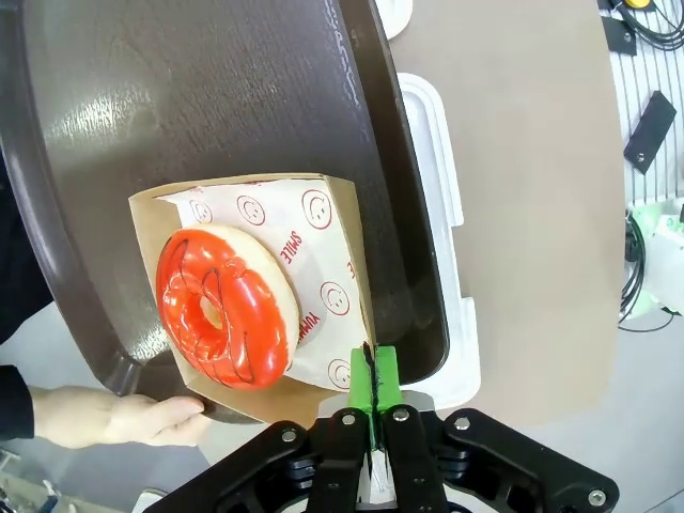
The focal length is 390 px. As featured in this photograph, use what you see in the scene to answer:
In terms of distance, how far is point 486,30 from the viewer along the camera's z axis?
364mm

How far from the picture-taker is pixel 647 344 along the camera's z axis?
127.5 centimetres

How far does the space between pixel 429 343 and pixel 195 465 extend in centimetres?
244.2

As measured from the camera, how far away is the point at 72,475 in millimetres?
2507

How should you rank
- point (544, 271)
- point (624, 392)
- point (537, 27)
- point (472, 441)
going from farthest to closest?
point (624, 392) > point (544, 271) > point (537, 27) > point (472, 441)

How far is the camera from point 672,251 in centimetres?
49.4

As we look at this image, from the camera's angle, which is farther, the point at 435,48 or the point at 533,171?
the point at 533,171

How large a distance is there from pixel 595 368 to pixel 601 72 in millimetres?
456

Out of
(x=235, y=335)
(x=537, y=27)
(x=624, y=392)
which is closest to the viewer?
(x=235, y=335)

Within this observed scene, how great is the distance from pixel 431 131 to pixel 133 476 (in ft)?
10.01

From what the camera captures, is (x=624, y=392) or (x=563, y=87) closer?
(x=563, y=87)

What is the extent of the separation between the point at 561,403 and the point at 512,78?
52.3cm

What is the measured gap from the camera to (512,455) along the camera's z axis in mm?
82

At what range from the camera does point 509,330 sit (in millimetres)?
510

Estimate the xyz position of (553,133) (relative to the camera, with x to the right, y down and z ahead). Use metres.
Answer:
(0.257, -0.155, 0.402)

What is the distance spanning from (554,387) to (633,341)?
44.75 inches

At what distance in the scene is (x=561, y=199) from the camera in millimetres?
433

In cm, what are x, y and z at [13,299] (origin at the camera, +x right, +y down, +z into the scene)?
(-43.8, 5.2, 38.3)

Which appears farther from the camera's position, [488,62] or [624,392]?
[624,392]

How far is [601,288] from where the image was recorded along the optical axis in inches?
18.68

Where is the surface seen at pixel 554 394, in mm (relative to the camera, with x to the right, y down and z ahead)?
(357, 224, 553)

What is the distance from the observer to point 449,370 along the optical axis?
21.01 inches

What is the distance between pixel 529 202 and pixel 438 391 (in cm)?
30.0
